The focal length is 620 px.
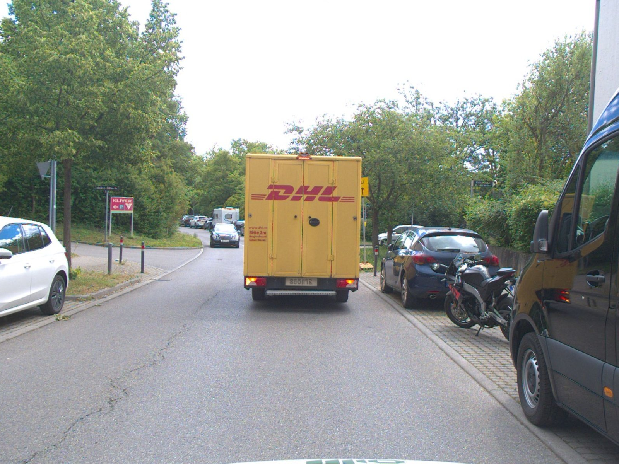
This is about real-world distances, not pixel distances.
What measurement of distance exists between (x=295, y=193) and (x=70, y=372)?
5315mm

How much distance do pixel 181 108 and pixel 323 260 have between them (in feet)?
133

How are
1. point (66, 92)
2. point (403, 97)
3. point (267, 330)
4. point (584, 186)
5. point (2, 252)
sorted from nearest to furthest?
point (584, 186)
point (2, 252)
point (267, 330)
point (66, 92)
point (403, 97)

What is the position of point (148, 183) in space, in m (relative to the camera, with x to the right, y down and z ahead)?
(-9.02, -2.58, 35.21)

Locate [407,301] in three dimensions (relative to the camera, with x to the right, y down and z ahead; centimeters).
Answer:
(182, 123, 1159)

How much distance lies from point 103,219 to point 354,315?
26.9m

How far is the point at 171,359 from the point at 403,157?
18231 mm

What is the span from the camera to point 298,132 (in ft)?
87.1

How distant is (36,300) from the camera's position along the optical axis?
9.26m

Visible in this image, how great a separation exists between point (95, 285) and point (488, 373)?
9673mm

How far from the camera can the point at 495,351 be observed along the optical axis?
7.59m

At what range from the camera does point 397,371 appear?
6659 millimetres

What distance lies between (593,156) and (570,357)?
1.31 m

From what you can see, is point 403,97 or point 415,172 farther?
point 403,97

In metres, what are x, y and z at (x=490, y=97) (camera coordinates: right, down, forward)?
(13.93, -9.87, 47.81)

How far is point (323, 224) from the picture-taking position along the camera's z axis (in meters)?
10.9

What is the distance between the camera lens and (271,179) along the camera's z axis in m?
10.9

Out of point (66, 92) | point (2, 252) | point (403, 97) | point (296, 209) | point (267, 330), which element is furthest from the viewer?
point (403, 97)

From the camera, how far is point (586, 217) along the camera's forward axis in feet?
13.8

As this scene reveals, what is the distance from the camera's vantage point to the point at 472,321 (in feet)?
31.0

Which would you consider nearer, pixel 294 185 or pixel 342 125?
pixel 294 185

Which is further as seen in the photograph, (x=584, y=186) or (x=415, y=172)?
(x=415, y=172)

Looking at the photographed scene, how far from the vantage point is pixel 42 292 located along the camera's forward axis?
9.41 metres
